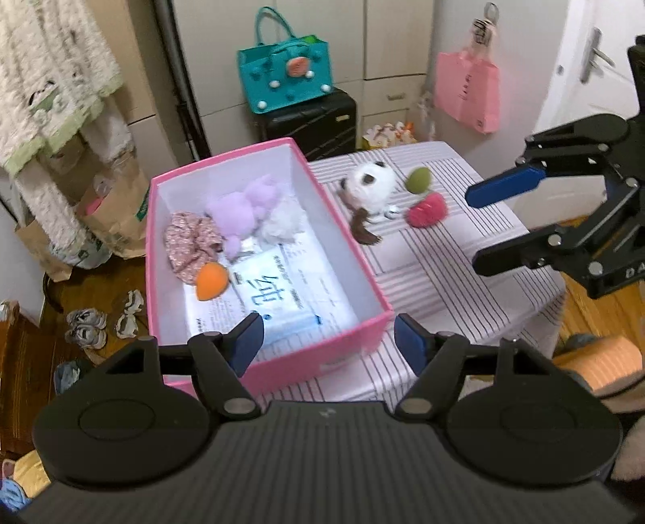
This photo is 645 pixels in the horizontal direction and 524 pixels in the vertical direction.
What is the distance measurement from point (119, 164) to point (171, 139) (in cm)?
28.8

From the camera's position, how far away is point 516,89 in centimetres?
75.8

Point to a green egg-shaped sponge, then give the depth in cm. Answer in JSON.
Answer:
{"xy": [417, 179], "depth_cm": 45.7}

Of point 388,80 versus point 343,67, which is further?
point 388,80

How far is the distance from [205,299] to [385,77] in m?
1.22

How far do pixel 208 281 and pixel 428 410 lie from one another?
0.33 meters

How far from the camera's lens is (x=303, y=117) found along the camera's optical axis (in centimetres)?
92.8

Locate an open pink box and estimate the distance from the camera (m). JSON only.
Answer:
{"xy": [323, 347], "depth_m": 0.224}

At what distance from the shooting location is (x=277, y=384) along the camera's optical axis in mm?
271

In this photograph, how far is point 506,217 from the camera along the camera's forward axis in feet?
1.46

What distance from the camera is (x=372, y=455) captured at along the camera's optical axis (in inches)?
1.67

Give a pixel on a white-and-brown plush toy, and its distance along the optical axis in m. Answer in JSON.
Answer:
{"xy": [369, 185], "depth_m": 0.409}

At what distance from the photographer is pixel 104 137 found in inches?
33.07

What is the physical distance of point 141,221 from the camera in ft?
3.15

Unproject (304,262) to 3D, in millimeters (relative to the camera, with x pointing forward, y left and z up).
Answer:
(393, 27, -17)

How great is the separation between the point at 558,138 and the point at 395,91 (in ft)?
4.16

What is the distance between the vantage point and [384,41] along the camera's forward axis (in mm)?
1004

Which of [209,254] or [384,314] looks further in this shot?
[209,254]

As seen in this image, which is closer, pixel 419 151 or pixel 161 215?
pixel 161 215

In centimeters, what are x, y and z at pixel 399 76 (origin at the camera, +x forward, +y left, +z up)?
(116.2, -33.0, 77.7)

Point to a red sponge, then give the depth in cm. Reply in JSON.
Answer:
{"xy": [427, 209], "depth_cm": 41.0}
